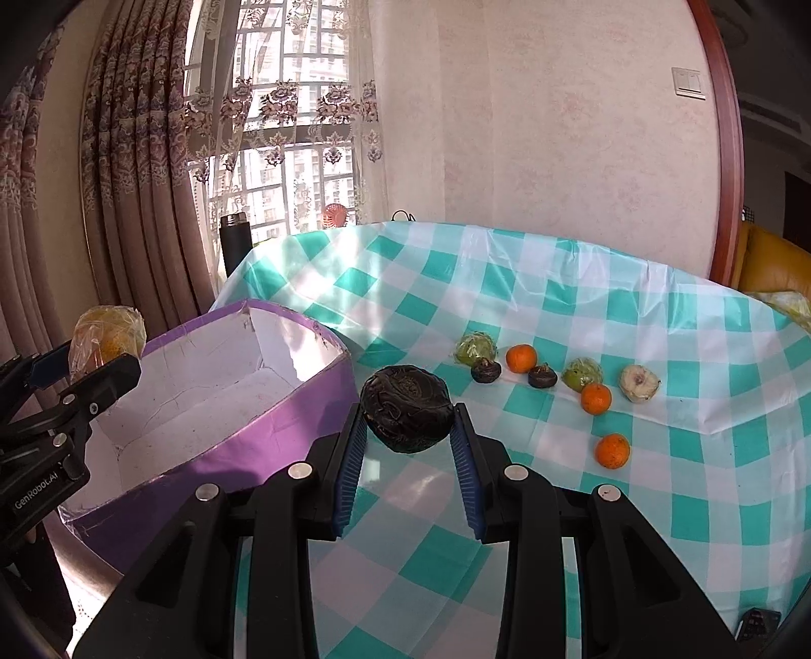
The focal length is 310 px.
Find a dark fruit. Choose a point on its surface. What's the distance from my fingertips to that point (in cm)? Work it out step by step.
Where the fingertips would meet: pixel (410, 422), depth ≈ 12.9 cm
Dark fruit: pixel (406, 406), depth ≈ 10.9 cm
Forward = object depth - fingertip depth = 10.9 - 12.9 = -2.0 cm
Right of the fingertips ≈ -0.2 cm
Down from the fingertips ≈ -1.2 cm
Total distance = √(forward² + right² + down²) = √((-2.0)² + (-0.2)² + (-1.2)²) = 2.3 cm
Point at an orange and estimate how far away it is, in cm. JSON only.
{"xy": [612, 451], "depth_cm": 24.7}
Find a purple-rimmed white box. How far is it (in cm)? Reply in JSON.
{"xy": [234, 394], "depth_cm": 39.6}
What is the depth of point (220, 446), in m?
0.169
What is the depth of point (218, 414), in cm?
35.9
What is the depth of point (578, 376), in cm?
36.8
